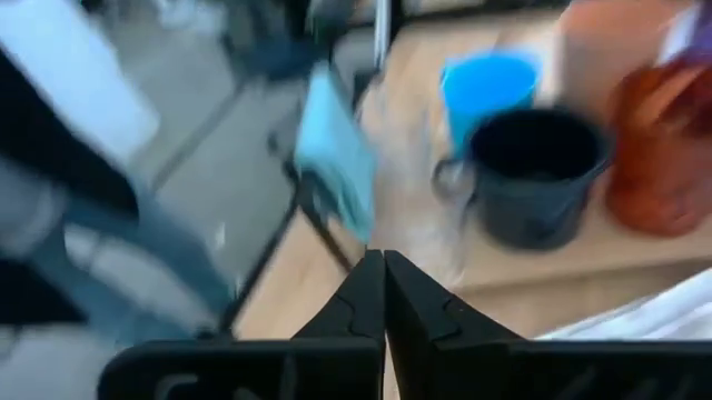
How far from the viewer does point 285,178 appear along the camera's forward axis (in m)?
1.853

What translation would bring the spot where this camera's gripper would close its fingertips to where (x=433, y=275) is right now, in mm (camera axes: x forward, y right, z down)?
(208, 60, 45)

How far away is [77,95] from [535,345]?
9.542 ft

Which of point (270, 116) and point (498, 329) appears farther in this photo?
point (270, 116)

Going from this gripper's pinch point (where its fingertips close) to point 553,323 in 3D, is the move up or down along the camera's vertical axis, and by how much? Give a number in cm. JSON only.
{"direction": "down", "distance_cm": 8.2}

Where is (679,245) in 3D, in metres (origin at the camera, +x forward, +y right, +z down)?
(0.273, 0.249, 0.032)

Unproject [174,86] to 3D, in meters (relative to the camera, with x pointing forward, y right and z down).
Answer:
(3.027, -1.504, -0.983)

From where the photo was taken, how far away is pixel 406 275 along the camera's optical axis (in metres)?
0.085

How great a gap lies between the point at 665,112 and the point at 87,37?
3.073m

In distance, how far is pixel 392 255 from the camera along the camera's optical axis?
0.334 ft

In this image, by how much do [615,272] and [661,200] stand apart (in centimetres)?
7.5

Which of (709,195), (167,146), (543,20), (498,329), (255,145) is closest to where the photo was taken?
(498,329)

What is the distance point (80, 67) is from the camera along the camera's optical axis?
7.543 feet

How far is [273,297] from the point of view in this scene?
0.402m

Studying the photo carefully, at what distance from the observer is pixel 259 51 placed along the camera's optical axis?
65.53 inches

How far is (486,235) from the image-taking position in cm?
32.6

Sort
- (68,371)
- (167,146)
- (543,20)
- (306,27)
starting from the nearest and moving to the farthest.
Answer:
(543,20) < (306,27) < (68,371) < (167,146)

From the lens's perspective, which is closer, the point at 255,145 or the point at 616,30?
the point at 616,30

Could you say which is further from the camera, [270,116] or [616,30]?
[270,116]

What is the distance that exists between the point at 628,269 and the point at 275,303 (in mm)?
326

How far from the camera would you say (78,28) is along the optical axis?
2.320 metres

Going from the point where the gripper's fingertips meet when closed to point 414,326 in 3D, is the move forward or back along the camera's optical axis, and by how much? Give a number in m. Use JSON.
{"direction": "back", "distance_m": 0.042}

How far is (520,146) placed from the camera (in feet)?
0.980

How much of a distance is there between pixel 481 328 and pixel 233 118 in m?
2.580

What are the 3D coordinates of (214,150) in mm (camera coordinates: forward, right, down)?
(2238, -859, -323)

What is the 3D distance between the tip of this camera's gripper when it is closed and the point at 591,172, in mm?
194

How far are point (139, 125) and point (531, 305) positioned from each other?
2944 millimetres
